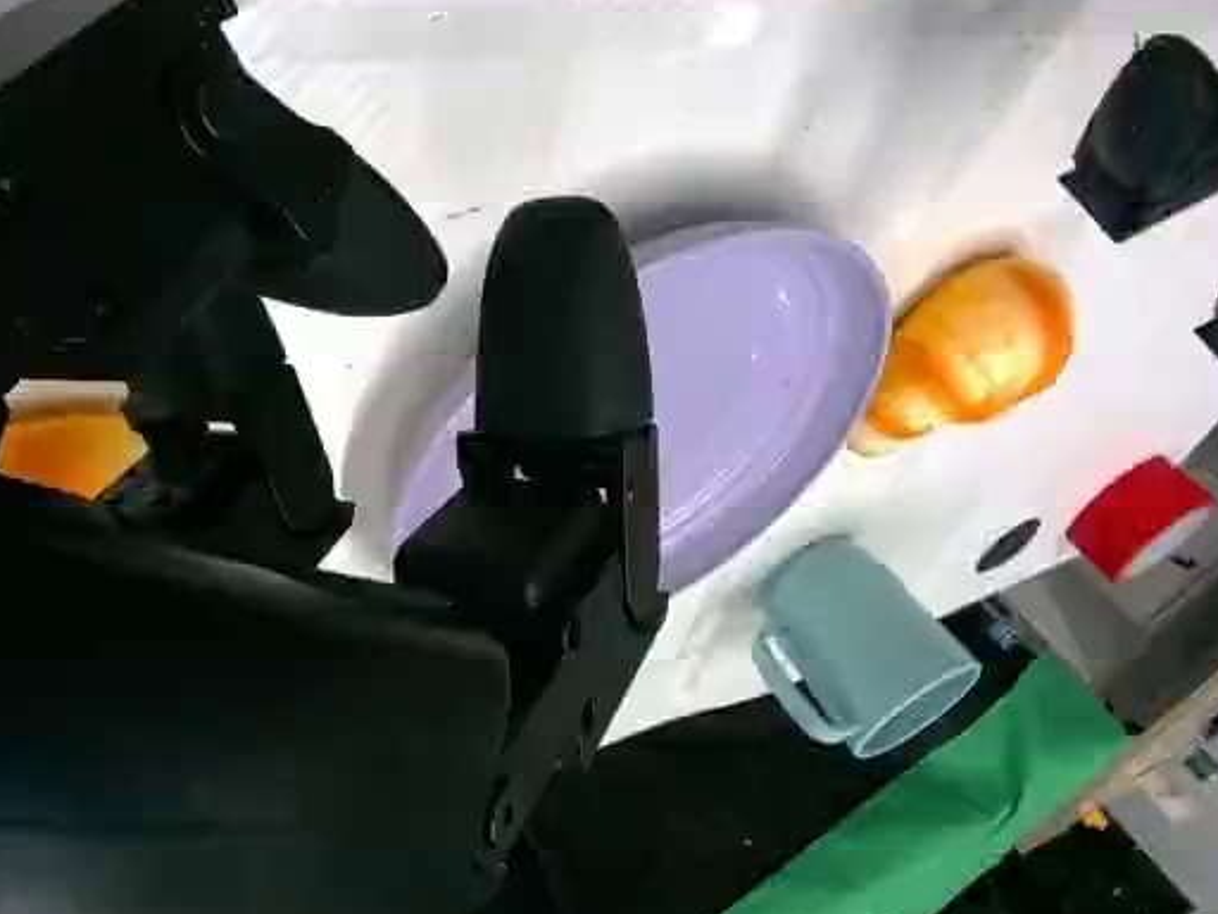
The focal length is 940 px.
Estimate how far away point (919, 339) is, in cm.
36.1
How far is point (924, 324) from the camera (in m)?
0.36
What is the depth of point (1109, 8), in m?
0.30
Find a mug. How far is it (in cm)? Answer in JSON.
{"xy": [886, 670], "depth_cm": 44.4}
